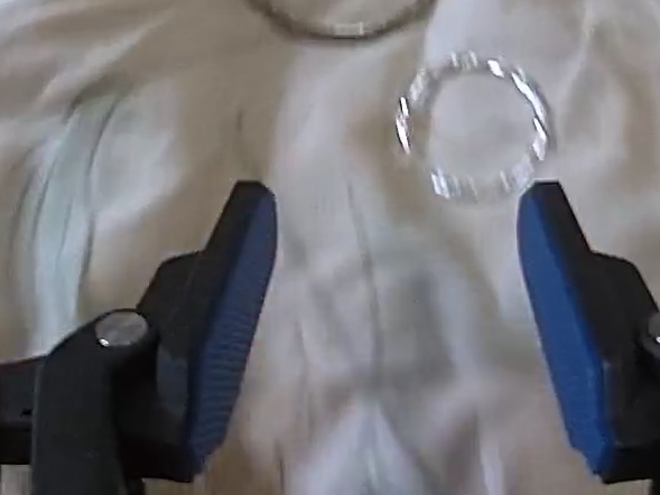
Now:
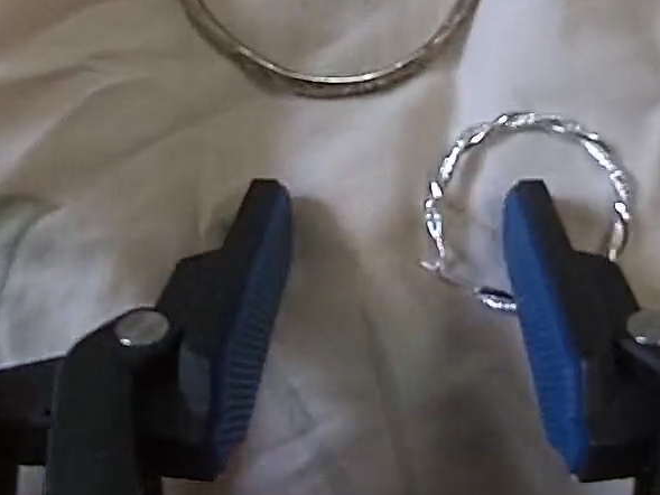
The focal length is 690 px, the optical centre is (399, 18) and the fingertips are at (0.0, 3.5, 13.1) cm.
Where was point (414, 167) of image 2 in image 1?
[392, 94]
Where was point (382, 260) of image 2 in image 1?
[365, 153]
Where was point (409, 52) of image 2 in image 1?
[392, 13]
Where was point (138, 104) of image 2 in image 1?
[199, 34]
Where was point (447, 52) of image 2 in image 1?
[420, 17]
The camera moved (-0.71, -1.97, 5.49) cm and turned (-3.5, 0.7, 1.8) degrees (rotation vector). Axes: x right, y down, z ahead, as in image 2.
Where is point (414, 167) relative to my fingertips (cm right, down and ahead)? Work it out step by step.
Same point in image 1: (392, 94)
Lens distortion: small
With the camera's turn undone = (392, 94) rotated by (3.5, -0.7, -1.8) degrees = (385, 52)
Parallax in y = 52 - 167 = -115 px
Pixels from centre = 52 - 18 = 34 px
Depth = (focal length * move down - pixels from centre * move ahead) / parallax = (690 * (-1.97) - 34 * 5.49) / (-115) = (-1359.3 - 186.66) / (-115) = -1545.96 / (-115) = 13.4 cm
Right of the camera = (x - centre x) * depth / focal length = (414 - 399) * 13.4 / 690 = 0.3 cm
Down from the camera = (y - centre y) * depth / focal length = (167 - 18) * 13.4 / 690 = 2.9 cm
Offset = (right, down, depth) - fingertips = (0.3, 2.9, 13.4) - (0.0, 3.5, 13.1) = (0.3, -0.6, 0.3) cm
Between the fingers? maybe
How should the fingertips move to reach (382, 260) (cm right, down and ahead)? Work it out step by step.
Same point in image 1: (365, 153)
Lens distortion: small
With the camera's turn undone = (365, 153) rotated by (3.5, -0.7, -1.8) degrees = (360, 111)
Parallax in y = 111 - 260 = -149 px
Pixels from centre = 111 - 18 = 93 px
Depth = (focal length * move down - pixels from centre * move ahead) / parallax = (690 * (-1.97) - 93 * 5.49) / (-149) = (-1359.3 - 510.57) / (-149) = -1869.87 / (-149) = 12.5 cm
Right of the camera: about -0.3 cm
Down from the camera: about 4.6 cm
Offset = (right, down, depth) - fingertips = (-0.3, 4.6, 12.5) - (0.0, 3.5, 13.1) = (-0.3, 1.1, -0.6) cm
Between the fingers? yes
